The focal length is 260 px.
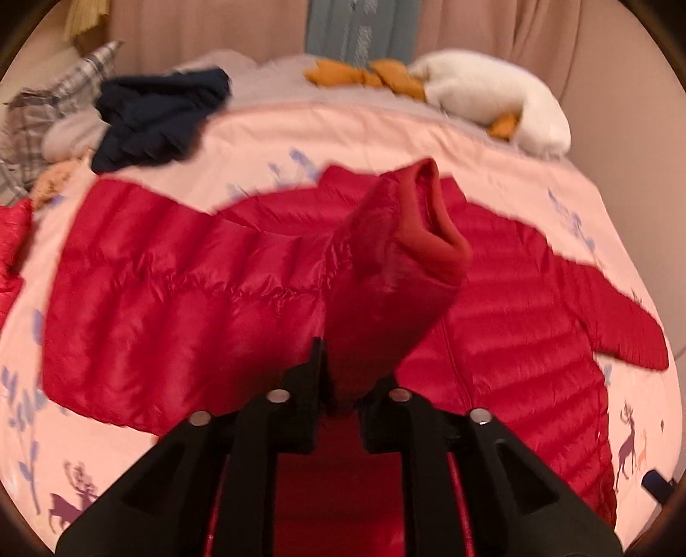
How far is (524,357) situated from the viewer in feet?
0.594

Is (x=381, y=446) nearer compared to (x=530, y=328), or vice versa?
(x=381, y=446)

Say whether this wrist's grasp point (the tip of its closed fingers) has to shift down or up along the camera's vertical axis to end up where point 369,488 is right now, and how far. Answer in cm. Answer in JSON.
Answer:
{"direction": "down", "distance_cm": 8.6}

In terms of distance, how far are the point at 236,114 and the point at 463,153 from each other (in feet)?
1.437

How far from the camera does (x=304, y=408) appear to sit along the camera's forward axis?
0.072 metres

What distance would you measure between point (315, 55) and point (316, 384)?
1210mm

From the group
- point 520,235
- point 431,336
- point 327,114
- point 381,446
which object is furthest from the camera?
point 327,114

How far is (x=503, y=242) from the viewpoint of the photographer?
27.4 centimetres

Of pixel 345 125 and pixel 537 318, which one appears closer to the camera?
pixel 537 318

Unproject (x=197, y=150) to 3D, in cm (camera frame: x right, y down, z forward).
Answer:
(-26.3, -23.5, 39.1)

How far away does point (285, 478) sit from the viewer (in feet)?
0.379

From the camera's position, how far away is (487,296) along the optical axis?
22.4cm

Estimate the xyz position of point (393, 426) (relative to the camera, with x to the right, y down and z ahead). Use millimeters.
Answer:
(16, 45, 70)

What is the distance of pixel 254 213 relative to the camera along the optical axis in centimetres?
25.0

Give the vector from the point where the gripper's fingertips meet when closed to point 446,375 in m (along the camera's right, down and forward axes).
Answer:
(0.077, 0.036, 0.040)

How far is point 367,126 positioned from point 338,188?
0.213m

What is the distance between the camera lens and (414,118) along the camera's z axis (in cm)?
41.2

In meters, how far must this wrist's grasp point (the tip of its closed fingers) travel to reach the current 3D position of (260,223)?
0.163

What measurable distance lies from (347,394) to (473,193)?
0.418m

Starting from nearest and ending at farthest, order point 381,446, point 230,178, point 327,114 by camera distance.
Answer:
point 381,446
point 230,178
point 327,114

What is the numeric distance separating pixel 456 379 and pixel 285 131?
444mm

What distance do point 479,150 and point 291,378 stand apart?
54.9cm

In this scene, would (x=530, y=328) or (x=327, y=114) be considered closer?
(x=530, y=328)

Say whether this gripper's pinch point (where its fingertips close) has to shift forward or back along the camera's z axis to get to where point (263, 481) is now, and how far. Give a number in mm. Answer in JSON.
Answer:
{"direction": "back", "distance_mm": 86}

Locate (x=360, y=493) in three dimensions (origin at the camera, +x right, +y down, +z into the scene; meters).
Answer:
(0.012, 0.123, 0.113)

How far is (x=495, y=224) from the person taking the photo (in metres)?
0.290

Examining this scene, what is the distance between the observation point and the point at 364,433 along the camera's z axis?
0.071 metres
